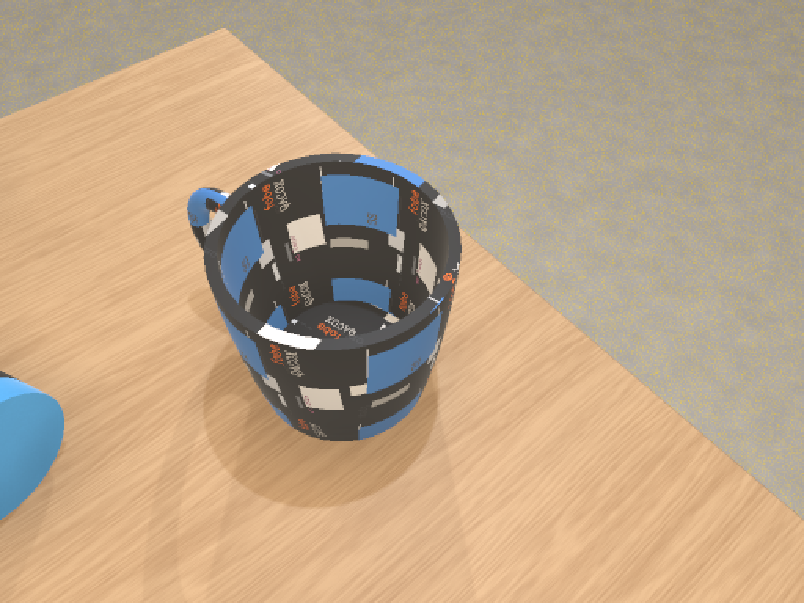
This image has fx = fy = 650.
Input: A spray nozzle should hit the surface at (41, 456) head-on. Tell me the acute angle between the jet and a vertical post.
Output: 90 deg
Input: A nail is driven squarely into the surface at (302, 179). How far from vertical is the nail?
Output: 89 deg
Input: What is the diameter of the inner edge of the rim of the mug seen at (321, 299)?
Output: 86 millimetres
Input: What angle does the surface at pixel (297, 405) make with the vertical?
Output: 5 deg
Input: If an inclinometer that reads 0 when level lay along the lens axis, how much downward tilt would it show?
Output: 55 deg
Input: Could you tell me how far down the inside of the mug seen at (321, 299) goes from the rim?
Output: 90 millimetres
